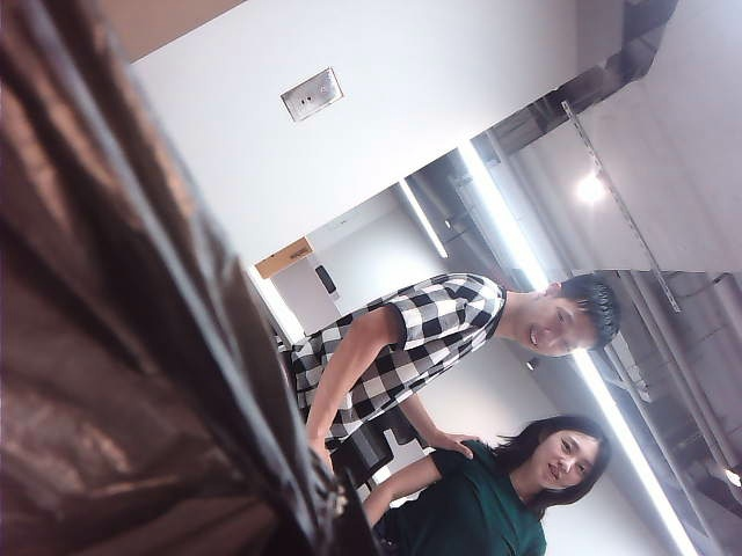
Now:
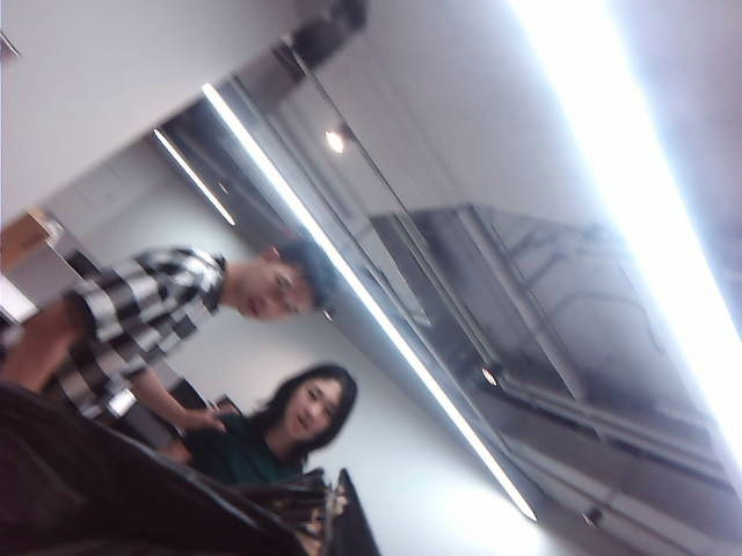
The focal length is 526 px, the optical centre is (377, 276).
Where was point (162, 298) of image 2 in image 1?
[460, 318]
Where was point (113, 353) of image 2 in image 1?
[409, 363]
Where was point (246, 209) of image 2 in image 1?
[459, 244]
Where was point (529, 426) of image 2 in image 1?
out of view
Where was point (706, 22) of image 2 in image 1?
out of view
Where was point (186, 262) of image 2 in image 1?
[480, 288]
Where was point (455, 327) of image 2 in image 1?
[679, 407]
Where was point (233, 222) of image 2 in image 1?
[445, 255]
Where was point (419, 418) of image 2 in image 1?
[618, 500]
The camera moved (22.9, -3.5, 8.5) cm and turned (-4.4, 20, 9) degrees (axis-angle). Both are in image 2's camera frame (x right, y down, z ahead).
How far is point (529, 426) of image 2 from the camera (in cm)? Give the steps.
In image 1: out of view, so can't triangulate
Depth by eye ≈ 511.9 cm
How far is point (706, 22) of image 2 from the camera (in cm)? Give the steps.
In image 1: out of view, so can't triangulate
Depth by eye ≈ 133.2 cm
